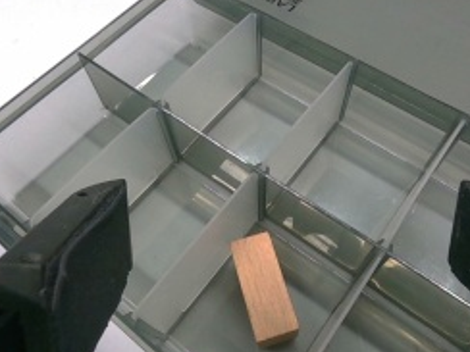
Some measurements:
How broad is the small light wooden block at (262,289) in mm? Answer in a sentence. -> To grasp the small light wooden block at (262,289), the gripper must open about 14mm.
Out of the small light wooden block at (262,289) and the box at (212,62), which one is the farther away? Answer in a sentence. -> Ranking the small light wooden block at (262,289) and the box at (212,62) by depth, the farther comes out as the box.
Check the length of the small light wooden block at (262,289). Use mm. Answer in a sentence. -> The object referred to as the small light wooden block at (262,289) is roughly 36mm long.
